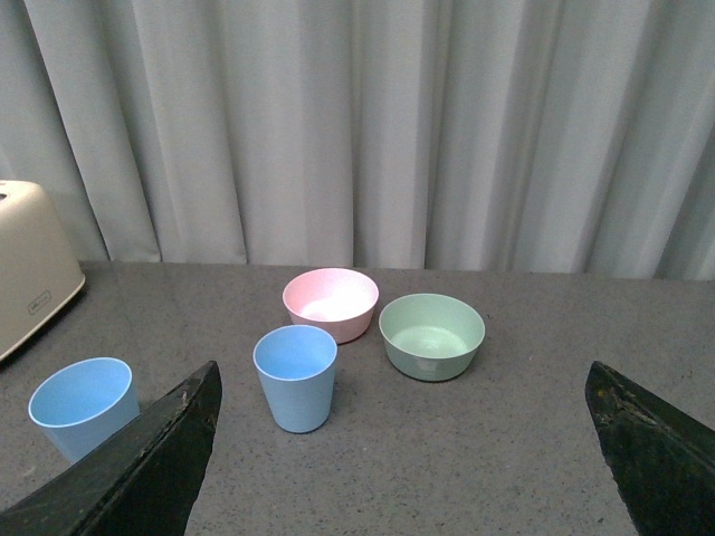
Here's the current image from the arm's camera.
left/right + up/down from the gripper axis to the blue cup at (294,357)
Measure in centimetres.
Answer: left 7 centimetres, down 23 centimetres
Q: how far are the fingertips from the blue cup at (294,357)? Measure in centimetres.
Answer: 37 centimetres
